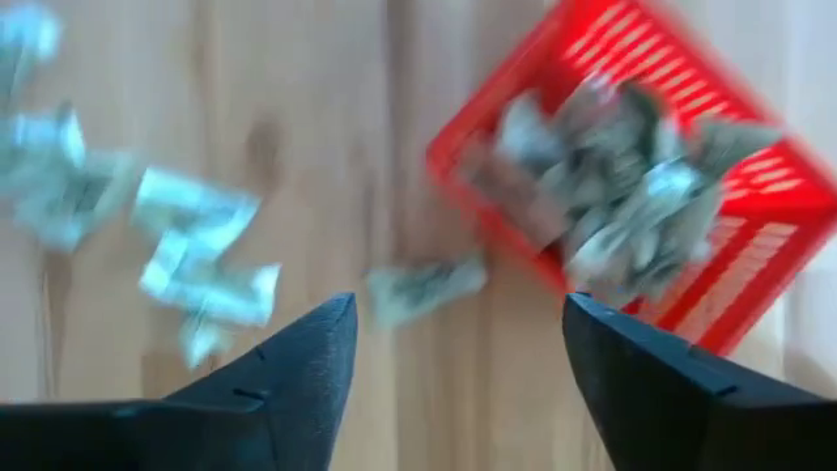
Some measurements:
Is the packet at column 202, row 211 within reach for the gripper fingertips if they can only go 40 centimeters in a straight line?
Yes

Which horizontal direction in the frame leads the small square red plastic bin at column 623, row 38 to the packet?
left

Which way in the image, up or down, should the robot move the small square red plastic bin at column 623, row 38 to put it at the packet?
down

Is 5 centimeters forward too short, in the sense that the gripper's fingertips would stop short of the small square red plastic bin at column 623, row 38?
Yes

